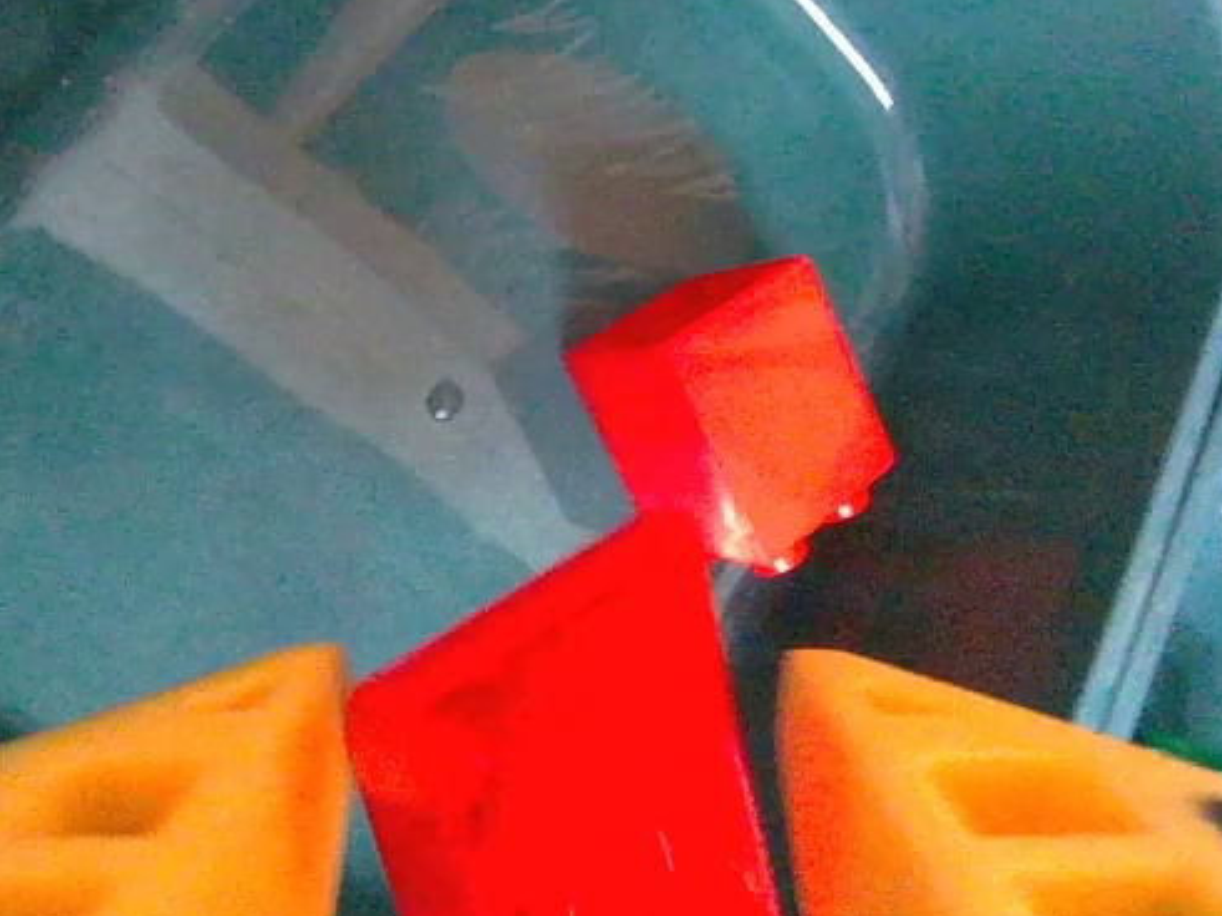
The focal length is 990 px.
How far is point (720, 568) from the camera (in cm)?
18.2
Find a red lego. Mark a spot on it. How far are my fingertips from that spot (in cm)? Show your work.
Where the fingertips would meet: pixel (565, 697), depth ≈ 9.4 cm
Red lego: pixel (722, 394), depth ≈ 14.7 cm
Ahead = object depth - fingertip depth = 14.7 - 9.4 = 5.3 cm
Right of the fingertips ≈ 2.4 cm
Down from the fingertips ≈ -2.6 cm
Straight-line distance = √(ahead² + right² + down²) = √(5.3² + 2.4² + (-2.6)²) = 6.4 cm
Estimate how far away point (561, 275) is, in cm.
17.3
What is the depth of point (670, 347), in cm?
14.5
